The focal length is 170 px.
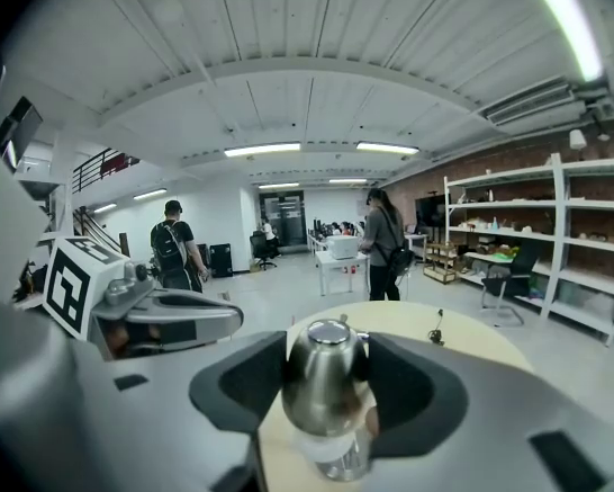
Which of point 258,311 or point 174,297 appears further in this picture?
point 258,311

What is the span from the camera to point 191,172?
3581 mm

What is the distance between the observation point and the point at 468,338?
44.7 centimetres

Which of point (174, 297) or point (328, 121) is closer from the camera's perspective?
point (174, 297)

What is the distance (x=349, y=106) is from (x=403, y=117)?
944 millimetres

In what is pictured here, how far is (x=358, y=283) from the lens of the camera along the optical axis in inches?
124.41

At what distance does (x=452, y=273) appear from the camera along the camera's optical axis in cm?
242.3

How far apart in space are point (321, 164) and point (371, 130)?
1.961 metres

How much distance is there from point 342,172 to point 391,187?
6.451ft

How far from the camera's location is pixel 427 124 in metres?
2.102

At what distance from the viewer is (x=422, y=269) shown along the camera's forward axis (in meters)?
3.350

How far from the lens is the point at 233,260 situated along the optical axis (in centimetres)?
447.1

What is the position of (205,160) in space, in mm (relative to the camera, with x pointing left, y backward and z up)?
(2096, -3029, 1715)

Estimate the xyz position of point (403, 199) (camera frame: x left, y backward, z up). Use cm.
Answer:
(-301.9, -475.2, 148.4)

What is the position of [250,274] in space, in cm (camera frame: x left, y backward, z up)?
(153.1, -446.8, -75.0)

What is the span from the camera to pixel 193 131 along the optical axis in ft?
7.164

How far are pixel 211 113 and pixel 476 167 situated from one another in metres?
4.580

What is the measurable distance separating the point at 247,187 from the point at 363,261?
4254mm

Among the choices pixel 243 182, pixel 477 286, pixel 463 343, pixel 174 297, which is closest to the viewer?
pixel 174 297

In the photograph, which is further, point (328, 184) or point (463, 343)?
point (328, 184)

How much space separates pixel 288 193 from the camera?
528.0 cm

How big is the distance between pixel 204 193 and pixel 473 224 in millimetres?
6047

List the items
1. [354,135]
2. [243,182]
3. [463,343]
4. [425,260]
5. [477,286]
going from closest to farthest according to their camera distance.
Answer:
1. [463,343]
2. [477,286]
3. [354,135]
4. [425,260]
5. [243,182]
